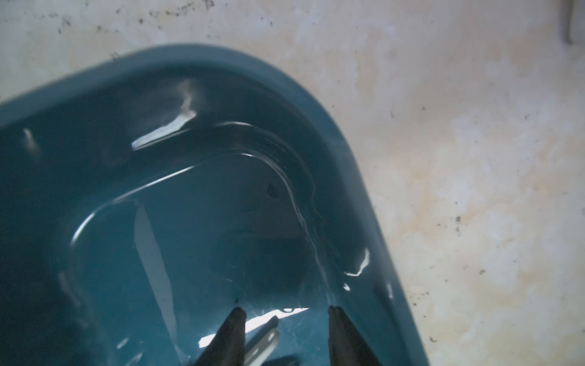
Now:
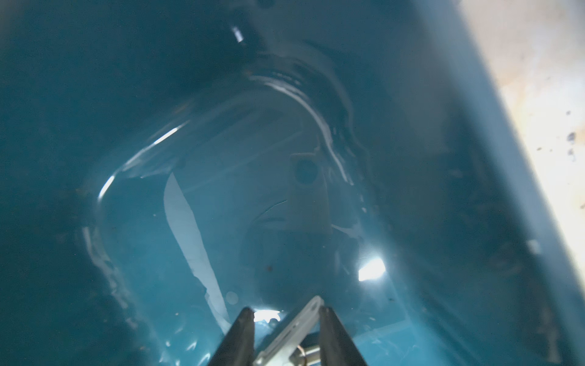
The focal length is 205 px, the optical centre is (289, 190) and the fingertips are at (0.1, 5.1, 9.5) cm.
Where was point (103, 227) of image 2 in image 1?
[77, 258]
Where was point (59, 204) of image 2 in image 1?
[39, 238]
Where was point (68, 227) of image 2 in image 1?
[43, 264]
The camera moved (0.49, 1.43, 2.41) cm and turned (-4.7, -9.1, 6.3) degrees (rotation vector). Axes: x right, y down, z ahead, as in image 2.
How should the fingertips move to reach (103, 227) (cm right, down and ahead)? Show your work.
Match in image 1: (77, 258)
Lens distortion: small
Corrected for the turn = (77, 258) rotated by (4.7, 9.1, -6.3) degrees = (145, 250)
Shift in x = 145 - 103 = 42 px
Pixels from centre = 145 - 289 = -144 px
Depth = (focal length * move right - pixels from centre * move ahead) / shift = (205 * 0.49 - (-144) * 2.41) / 42 = (100.45 - (-347.04)) / 42 = 447.49 / 42 = 10.7 cm
Right of the camera = (x - centre x) * depth / focal length = (103 - 289) * 10.7 / 205 = -9.7 cm
Down from the camera = (y - centre y) * depth / focal length = (227 - 190) * 10.7 / 205 = 1.9 cm
Offset = (right, down, depth) - fingertips = (-9.7, 1.9, 10.7) - (0.1, 5.1, 9.5) = (-9.8, -3.2, 1.2) cm
If I closed now, would that point be between the fingertips? no
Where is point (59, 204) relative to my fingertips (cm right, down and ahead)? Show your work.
Match in image 1: (39, 238)
Lens distortion: small
Corrected for the turn = (39, 238) rotated by (4.7, 9.1, -6.3) degrees = (115, 236)
Shift in x = 115 - 59 = 56 px
Pixels from centre = 115 - 289 = -174 px
Depth = (focal length * move right - pixels from centre * move ahead) / shift = (205 * 0.49 - (-174) * 2.41) / 56 = (100.45 - (-419.34)) / 56 = 519.79 / 56 = 9.3 cm
Right of the camera = (x - centre x) * depth / focal length = (59 - 289) * 9.3 / 205 = -10.4 cm
Down from the camera = (y - centre y) * depth / focal length = (204 - 190) * 9.3 / 205 = 0.6 cm
Offset = (right, down, depth) - fingertips = (-10.4, 0.6, 9.3) - (0.1, 5.1, 9.5) = (-10.5, -4.5, -0.2) cm
If I closed now, would that point be between the fingertips? no
